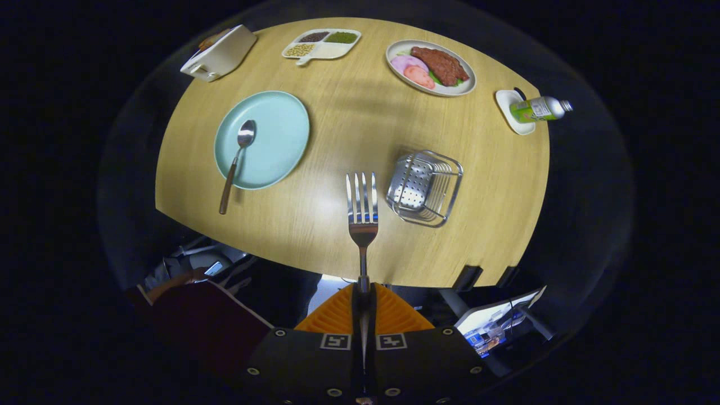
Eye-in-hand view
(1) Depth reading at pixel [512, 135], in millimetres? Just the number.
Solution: 284
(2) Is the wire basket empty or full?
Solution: The wire basket looks empty.
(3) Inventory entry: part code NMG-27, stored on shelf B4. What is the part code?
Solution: The part code is NMG-27.
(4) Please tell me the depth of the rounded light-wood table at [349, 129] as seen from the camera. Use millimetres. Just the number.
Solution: 283
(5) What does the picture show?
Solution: A gripper holds a fork over a light wooden table set with a blue plate and spoon, a wire basket, a plate of food, a divided dish and a bottle.
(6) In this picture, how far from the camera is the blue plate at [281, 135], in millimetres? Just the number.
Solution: 273
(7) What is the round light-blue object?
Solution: A plate
